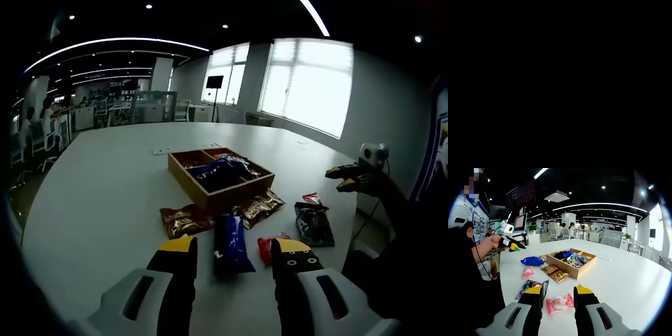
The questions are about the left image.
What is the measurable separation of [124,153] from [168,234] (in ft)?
1.256

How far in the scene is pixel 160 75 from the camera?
3959mm

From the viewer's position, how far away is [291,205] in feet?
1.085

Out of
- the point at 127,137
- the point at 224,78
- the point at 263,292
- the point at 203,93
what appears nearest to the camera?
the point at 263,292

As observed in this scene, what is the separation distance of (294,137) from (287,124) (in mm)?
1131

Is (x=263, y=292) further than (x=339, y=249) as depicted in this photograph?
No

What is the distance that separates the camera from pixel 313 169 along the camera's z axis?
60.6 cm

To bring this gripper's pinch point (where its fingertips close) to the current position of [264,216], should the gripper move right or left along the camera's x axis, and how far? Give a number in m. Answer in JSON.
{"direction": "right", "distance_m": 0.067}

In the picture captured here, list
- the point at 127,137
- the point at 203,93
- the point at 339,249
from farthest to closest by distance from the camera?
the point at 203,93 > the point at 127,137 > the point at 339,249

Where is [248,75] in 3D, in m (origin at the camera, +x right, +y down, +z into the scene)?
(0.369, -2.090, 2.756)

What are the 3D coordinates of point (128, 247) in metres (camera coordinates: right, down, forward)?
(-0.150, 0.112, 0.151)

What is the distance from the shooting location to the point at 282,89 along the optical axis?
7.632 feet

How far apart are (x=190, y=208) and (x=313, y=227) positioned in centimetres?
23.8

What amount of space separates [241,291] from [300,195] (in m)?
0.312

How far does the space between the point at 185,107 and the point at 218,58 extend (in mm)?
2054

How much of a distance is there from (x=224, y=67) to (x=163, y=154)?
12.866 ft

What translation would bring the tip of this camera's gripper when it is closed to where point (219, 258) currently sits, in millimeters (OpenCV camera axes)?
(-13, 56, 31)

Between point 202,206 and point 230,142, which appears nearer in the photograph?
point 202,206

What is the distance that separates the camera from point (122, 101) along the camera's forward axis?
348.8 cm

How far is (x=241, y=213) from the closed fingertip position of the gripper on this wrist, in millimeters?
146

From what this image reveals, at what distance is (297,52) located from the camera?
187.7 cm

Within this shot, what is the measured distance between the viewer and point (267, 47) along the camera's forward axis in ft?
7.306

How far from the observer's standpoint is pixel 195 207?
0.258 m

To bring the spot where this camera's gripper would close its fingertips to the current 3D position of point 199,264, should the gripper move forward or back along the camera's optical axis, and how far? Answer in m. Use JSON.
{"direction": "forward", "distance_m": 0.042}

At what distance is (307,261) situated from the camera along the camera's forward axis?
6.3 centimetres

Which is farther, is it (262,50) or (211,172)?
(262,50)

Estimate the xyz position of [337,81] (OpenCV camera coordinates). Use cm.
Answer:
(168.1, -142.7, 155.2)
